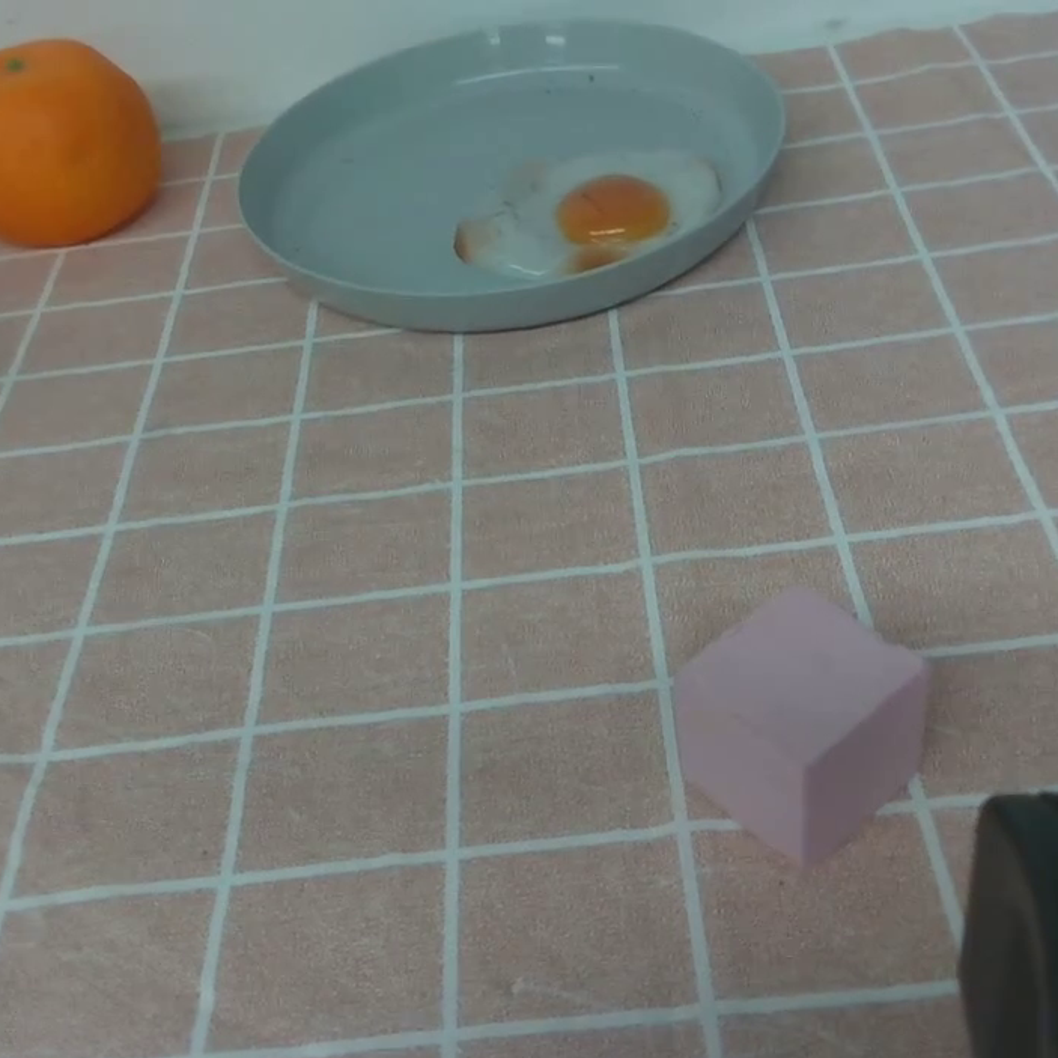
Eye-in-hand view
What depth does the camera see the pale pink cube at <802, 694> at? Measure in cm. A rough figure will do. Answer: Roughly 26 centimetres.
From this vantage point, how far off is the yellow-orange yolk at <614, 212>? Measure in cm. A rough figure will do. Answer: Roughly 44 centimetres.
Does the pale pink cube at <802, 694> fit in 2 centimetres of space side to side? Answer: No.
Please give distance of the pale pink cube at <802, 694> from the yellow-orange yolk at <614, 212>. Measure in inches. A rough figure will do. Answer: Roughly 9 inches.
